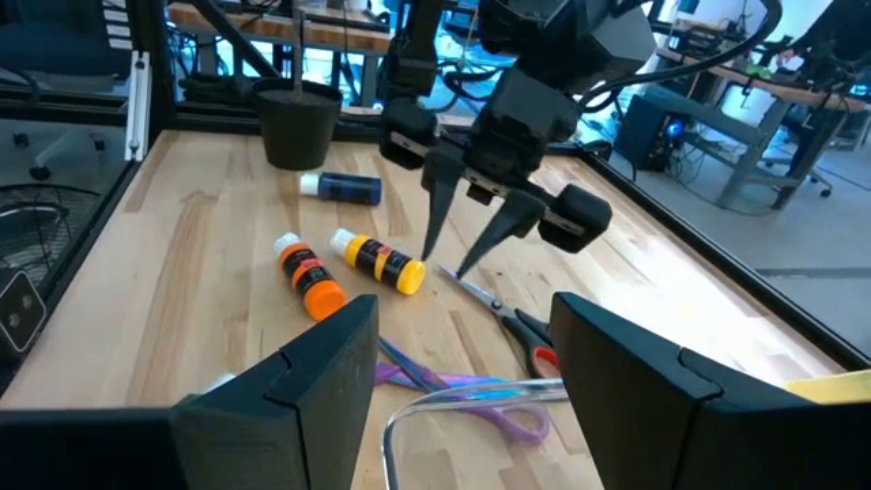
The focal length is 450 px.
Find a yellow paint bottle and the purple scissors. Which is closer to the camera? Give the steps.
Yellow paint bottle: at (385, 264), depth ≈ 42.6 cm
Purple scissors: at (494, 414), depth ≈ 32.9 cm
Comparison: 32.9 < 42.6
Answer: purple scissors
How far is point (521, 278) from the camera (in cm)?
49.2
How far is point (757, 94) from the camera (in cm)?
314.7
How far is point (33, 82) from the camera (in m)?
0.614
